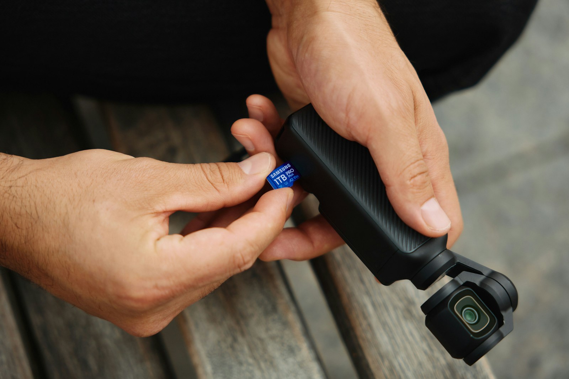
Input: Measure the handheld gimbal camera located at column 394, row 241 for me, longest side. Use inches.
Output: 5 in
Input: Measure the straight-line distance from the handheld gimbal camera located at column 394, row 241 to the lens glass element located at column 472, row 313. Use inches.
Output: 2 in
